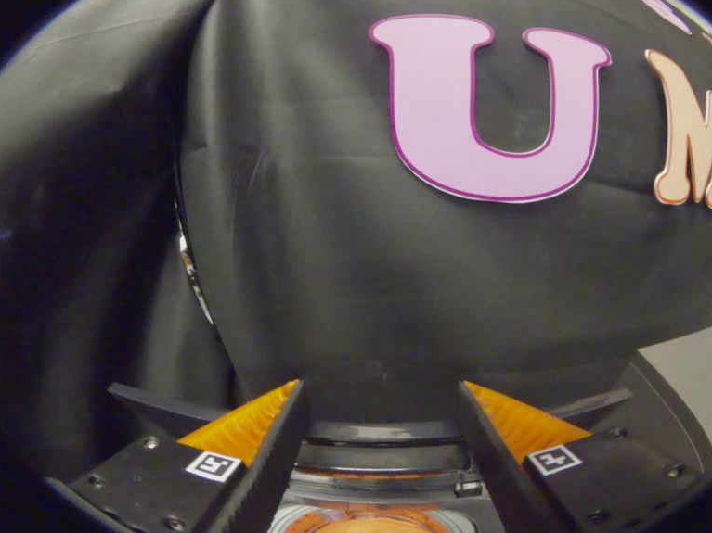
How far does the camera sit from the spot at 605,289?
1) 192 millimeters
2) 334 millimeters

2)

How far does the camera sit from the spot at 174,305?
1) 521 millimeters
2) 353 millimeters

2)

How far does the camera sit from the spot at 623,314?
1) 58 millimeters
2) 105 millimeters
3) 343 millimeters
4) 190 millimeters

3)

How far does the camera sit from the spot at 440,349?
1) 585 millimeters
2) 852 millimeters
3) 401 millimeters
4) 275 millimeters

3)

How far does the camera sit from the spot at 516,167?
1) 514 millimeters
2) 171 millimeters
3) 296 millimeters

3)

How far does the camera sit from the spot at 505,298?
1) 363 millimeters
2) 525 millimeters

1)

